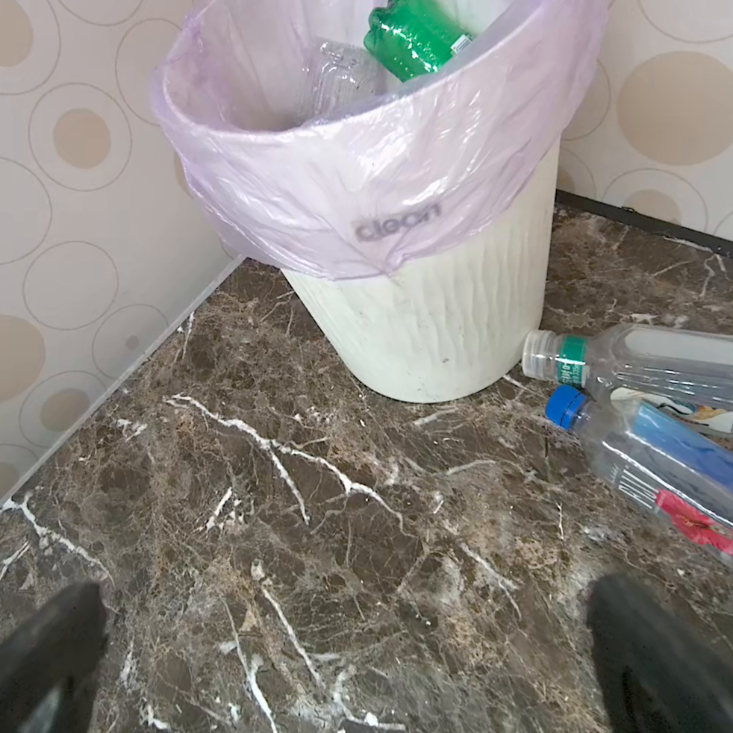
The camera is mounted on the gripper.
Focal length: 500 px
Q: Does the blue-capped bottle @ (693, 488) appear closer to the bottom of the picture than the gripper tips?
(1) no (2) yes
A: (1) no
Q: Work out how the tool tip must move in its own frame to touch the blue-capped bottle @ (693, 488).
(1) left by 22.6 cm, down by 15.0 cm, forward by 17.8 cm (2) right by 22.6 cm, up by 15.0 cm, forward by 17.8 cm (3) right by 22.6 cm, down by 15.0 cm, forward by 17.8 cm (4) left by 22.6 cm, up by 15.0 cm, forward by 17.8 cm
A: (3) right by 22.6 cm, down by 15.0 cm, forward by 17.8 cm
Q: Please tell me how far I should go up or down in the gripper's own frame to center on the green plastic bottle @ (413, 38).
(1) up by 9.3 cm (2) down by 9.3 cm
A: (1) up by 9.3 cm
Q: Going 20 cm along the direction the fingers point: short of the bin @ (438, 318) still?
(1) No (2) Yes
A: (2) Yes
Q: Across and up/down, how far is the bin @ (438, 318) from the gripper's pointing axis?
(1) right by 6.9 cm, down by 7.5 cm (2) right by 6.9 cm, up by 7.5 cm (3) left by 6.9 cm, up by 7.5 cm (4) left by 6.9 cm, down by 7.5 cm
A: (1) right by 6.9 cm, down by 7.5 cm
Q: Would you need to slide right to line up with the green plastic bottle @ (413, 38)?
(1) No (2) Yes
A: (2) Yes
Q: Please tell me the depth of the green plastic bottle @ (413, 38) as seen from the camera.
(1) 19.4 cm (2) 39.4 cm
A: (2) 39.4 cm
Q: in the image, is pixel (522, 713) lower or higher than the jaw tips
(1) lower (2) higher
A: (1) lower
